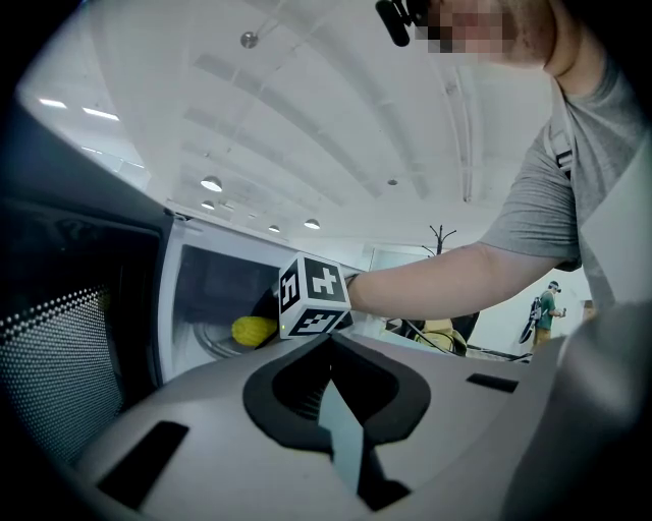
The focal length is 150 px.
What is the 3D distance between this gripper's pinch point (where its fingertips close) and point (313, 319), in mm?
55

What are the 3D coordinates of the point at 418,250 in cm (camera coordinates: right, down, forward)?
(300.6, -28.2, 470.8)

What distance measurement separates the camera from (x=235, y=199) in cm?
507.3

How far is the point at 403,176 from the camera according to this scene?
10.647 feet

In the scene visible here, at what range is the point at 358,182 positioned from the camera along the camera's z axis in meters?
4.041

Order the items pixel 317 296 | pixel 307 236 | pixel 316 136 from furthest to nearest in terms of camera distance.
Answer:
pixel 307 236
pixel 316 136
pixel 317 296

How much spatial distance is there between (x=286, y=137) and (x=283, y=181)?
63.78 inches

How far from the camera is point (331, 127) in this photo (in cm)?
251.3

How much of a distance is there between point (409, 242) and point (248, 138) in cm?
489.5

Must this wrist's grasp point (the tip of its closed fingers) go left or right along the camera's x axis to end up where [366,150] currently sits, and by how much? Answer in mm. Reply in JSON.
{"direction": "right", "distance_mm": 819}

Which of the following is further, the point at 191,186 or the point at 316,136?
the point at 191,186

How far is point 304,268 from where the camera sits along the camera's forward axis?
170 mm

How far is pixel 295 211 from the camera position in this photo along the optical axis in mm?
5842

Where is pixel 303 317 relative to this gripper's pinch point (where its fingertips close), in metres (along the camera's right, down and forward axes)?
(-0.034, 0.007, 0.042)

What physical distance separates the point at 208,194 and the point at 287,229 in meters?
3.545

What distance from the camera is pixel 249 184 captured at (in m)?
4.508

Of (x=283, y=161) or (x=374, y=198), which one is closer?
(x=283, y=161)

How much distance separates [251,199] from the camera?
518.7 cm

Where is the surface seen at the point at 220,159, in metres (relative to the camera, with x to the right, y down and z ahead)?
(-3.033, -2.833, 3.365)

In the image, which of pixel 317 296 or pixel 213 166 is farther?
pixel 213 166

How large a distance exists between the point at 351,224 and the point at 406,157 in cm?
280.7

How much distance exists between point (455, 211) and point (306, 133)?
159.04 inches

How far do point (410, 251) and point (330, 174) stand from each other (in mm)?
3573

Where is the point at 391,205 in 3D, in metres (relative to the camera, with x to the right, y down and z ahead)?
(1.956, -1.674, 4.395)

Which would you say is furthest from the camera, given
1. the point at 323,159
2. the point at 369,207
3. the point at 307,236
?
the point at 307,236

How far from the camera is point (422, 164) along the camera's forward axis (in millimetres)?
2683
